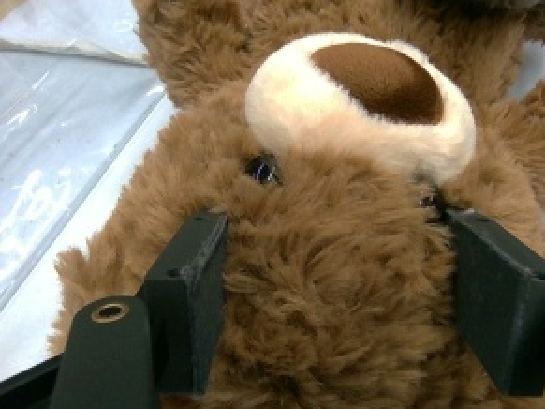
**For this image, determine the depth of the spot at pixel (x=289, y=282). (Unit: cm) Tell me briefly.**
Maybe 8.3 cm.

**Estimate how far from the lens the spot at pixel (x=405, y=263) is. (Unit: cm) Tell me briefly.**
Approximately 8.2 cm.

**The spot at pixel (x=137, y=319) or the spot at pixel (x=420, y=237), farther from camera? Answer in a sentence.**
The spot at pixel (x=420, y=237) is more distant.

